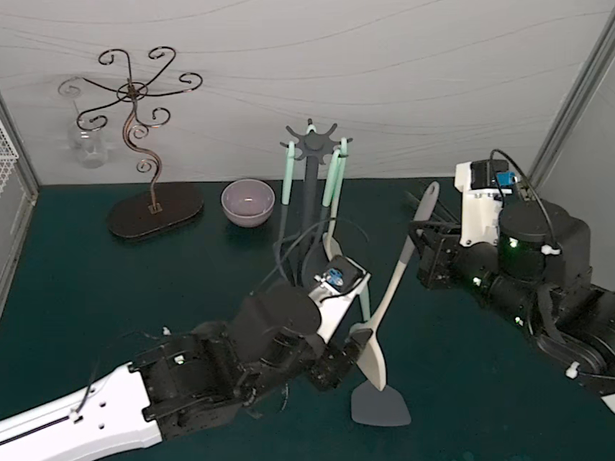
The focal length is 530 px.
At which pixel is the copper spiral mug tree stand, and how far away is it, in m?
(150, 216), 1.148 m
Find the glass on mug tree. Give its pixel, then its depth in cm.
(86, 141), 101.4 cm
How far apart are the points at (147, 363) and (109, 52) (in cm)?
72.1
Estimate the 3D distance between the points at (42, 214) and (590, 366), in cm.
109.8
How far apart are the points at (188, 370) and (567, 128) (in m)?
1.029
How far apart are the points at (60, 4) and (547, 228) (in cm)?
86.4
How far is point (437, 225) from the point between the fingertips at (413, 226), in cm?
7.0
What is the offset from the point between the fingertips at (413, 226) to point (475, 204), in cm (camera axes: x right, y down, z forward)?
3.7, -2.2, -10.2
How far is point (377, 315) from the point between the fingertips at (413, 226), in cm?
13.8
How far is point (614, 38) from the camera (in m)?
0.967
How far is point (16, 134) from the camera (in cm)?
114.2
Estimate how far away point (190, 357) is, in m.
0.477
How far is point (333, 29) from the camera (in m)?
0.975
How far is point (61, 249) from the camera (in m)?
1.094
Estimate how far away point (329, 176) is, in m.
0.743
